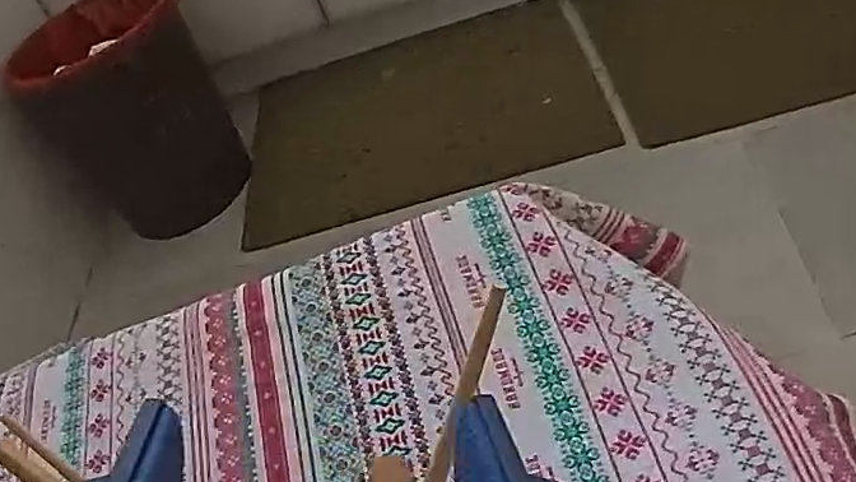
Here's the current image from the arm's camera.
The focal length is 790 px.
[request] In this image, is the dark bin narrower than 6 inches? Answer yes or no.
[reply] no
[request] Let me know the depth of the dark bin.
[reply] Roughly 36.2 inches from the viewpoint.
